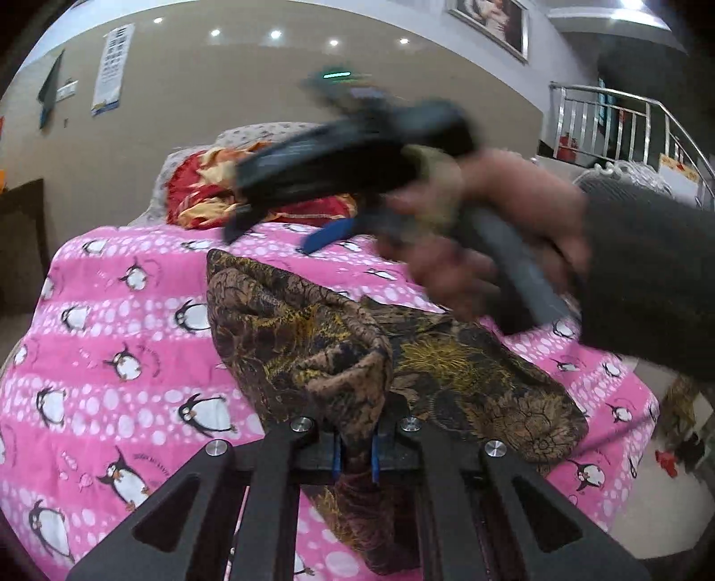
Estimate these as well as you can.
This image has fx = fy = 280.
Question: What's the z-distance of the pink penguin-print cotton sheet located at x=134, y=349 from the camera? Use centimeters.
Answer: I'd say 23cm.

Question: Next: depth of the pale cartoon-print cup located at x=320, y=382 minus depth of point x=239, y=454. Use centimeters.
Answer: The camera can't see the pale cartoon-print cup from here.

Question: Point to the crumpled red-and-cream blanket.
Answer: x=201, y=197

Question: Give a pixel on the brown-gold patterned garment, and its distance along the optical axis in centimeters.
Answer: x=469, y=371, 30cm

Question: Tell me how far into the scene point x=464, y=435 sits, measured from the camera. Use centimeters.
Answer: The camera is 22cm from point x=464, y=435.

